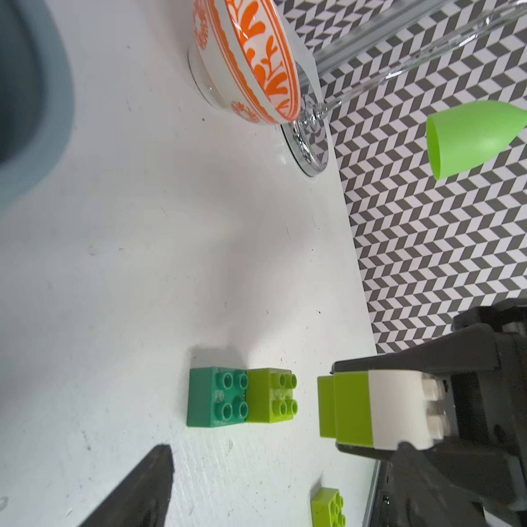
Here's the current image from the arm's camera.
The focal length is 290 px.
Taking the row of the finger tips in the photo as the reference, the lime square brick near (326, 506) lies below it.
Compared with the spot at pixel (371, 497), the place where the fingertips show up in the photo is higher.
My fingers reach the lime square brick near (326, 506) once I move 5.3 cm to the right, 21.5 cm down and 9.8 cm forward.
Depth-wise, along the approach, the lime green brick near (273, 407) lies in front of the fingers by 7.5 cm.
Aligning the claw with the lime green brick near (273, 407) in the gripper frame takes 0.3 cm to the right and 6.6 cm down.
